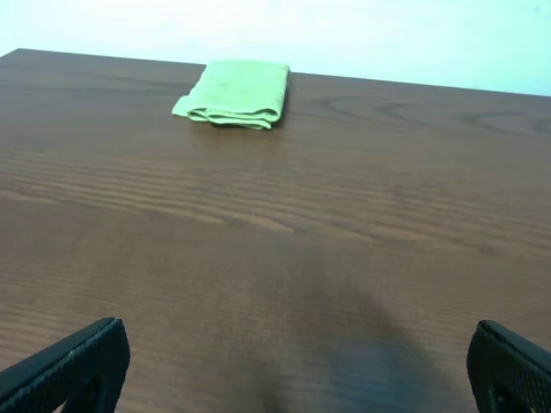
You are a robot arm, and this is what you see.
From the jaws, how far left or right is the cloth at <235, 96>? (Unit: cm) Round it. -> left 7
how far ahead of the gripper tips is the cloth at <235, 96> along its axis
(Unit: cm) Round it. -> 40
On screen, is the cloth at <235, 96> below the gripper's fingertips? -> no
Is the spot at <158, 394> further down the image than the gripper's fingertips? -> yes
